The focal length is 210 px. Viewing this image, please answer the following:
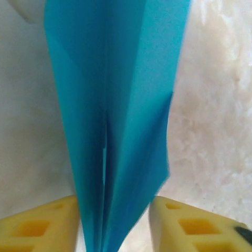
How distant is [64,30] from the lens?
0.294 feet

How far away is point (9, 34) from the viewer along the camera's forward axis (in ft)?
0.272

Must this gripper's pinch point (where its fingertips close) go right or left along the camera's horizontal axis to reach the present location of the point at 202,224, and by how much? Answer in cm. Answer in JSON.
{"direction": "right", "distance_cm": 3.2}

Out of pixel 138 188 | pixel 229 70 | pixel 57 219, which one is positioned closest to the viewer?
pixel 57 219

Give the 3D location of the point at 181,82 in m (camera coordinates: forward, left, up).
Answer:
(0.162, -0.042, 0.033)

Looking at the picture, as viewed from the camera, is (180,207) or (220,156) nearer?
(180,207)

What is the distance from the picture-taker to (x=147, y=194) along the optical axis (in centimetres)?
8.9

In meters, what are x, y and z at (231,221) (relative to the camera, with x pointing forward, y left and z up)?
(0.069, -0.035, -0.031)

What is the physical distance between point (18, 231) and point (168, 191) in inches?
5.22

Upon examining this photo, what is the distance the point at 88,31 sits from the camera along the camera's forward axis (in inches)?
3.67

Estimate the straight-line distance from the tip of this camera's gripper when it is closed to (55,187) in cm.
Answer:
3.6

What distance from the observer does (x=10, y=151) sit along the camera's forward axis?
0.091 metres

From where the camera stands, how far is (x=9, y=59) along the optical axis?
8.4cm

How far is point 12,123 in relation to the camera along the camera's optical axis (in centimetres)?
8.9

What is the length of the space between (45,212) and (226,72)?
19.9cm

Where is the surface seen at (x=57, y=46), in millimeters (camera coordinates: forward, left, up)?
(90, 30, 35)

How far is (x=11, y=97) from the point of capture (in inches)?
3.44

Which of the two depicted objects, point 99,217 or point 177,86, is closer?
point 99,217

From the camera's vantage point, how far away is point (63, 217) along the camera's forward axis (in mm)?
69

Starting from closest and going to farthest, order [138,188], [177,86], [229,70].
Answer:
[138,188] → [177,86] → [229,70]

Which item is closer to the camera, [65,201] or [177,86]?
[65,201]

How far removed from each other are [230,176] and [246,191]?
68 mm

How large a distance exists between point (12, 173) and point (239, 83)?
22.8cm

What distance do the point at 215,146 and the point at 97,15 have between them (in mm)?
174

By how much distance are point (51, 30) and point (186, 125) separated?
0.414 feet

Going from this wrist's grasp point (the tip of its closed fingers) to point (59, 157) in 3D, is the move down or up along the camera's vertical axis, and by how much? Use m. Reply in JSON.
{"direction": "up", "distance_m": 0.020}

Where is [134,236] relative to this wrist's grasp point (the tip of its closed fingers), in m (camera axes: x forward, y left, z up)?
(0.064, -0.011, -0.048)
